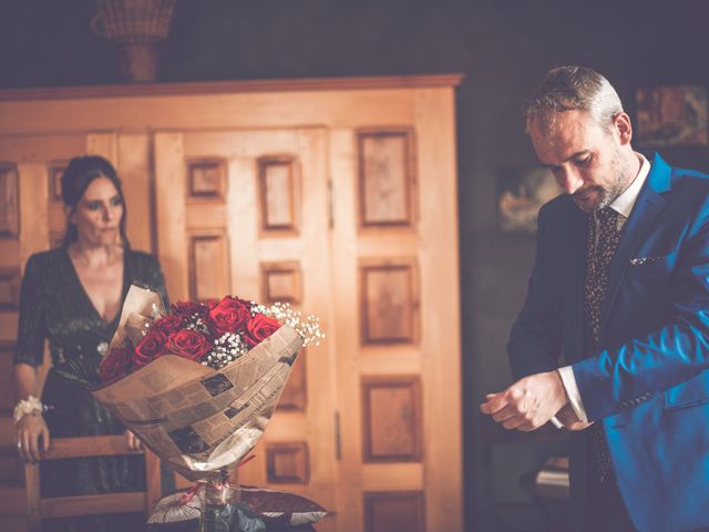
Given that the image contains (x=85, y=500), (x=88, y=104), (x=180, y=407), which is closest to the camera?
(x=180, y=407)

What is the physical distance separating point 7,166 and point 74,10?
922mm

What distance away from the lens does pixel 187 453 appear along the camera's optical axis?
162 centimetres

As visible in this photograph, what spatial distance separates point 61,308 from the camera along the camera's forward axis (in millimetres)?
2918

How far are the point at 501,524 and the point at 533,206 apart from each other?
1401 millimetres

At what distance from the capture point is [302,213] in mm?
3338

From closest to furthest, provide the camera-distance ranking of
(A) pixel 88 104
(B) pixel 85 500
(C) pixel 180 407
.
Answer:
(C) pixel 180 407 → (B) pixel 85 500 → (A) pixel 88 104

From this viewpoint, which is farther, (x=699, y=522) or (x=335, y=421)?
(x=335, y=421)

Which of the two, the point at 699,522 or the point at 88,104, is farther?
the point at 88,104

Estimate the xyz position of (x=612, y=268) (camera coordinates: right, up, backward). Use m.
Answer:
(0.57, -0.01, -1.84)

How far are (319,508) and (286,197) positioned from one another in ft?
5.64

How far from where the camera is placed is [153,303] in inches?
71.7

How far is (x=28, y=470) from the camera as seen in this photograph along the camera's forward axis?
222 cm

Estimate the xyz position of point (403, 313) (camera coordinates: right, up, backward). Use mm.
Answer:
(200, -191, -3375)

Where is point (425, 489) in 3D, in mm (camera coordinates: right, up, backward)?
(292, -913, -3402)

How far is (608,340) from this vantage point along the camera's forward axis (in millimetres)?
1844

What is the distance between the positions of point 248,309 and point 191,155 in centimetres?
176

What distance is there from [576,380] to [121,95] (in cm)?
232

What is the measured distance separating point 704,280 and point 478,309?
7.15 feet

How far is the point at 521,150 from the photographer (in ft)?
12.5

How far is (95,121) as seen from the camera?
3.33 meters

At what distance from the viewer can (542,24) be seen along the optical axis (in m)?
3.80

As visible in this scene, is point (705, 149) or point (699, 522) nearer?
point (699, 522)
